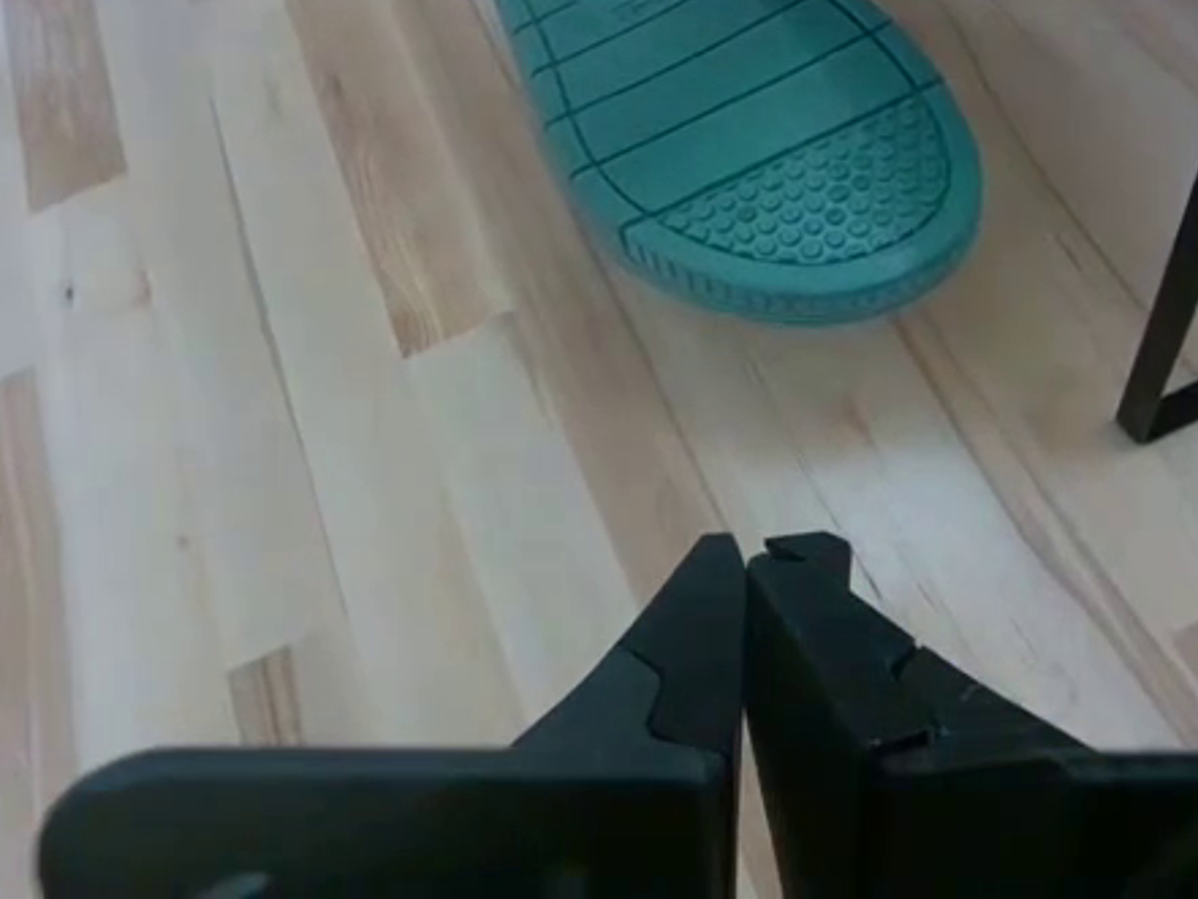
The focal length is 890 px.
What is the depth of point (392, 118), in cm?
36.3
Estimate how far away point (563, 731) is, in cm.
6.1
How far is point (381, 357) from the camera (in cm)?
32.1
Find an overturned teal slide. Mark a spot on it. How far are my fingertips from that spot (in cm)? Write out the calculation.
Where the fingertips would meet: at (741, 564), depth ~ 10.9 cm
Overturned teal slide: at (734, 112), depth ~ 24.5 cm
Forward = object depth - fingertip depth = 24.5 - 10.9 = 13.6 cm
Right of the fingertips ~ 1.1 cm
Down from the fingertips ~ -10.2 cm
Straight-line distance = sqrt(forward**2 + right**2 + down**2) = sqrt(13.6**2 + 1.1**2 + (-10.2)**2) = 17.0 cm
